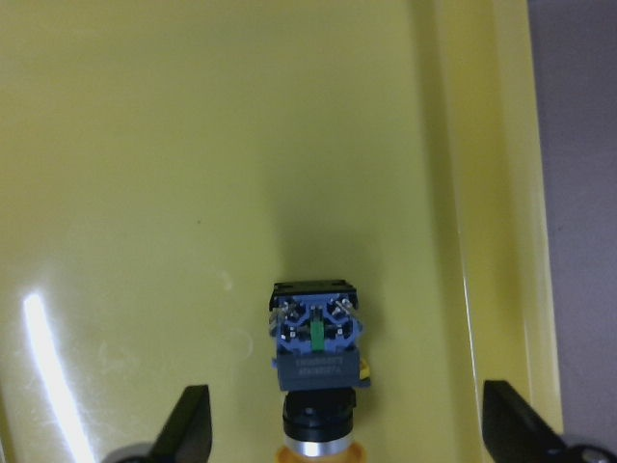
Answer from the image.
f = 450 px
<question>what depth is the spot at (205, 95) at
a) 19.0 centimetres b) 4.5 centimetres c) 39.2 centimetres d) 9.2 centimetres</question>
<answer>a</answer>
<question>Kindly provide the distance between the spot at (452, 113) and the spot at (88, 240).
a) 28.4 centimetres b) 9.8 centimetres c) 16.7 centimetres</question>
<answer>c</answer>
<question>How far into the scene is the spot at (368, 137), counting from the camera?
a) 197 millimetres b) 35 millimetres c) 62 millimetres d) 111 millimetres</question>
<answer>a</answer>
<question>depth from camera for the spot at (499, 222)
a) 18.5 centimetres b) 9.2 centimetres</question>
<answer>a</answer>
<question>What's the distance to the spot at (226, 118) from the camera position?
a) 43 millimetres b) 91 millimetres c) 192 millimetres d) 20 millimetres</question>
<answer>c</answer>
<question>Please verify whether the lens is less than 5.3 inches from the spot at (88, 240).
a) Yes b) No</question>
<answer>b</answer>
